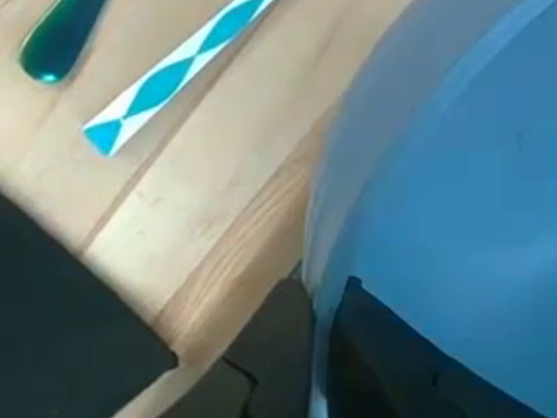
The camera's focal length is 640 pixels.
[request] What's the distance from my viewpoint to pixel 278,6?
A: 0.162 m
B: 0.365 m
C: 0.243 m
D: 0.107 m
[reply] C: 0.243 m
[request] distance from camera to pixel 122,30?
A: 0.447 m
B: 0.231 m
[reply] B: 0.231 m
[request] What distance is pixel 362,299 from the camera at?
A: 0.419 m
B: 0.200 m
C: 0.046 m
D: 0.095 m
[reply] D: 0.095 m
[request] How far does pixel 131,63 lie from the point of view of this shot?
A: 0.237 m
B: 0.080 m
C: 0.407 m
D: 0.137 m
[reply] A: 0.237 m
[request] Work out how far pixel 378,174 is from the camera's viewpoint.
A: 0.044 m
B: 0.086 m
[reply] B: 0.086 m
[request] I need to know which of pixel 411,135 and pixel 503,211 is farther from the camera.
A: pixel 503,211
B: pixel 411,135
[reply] A: pixel 503,211
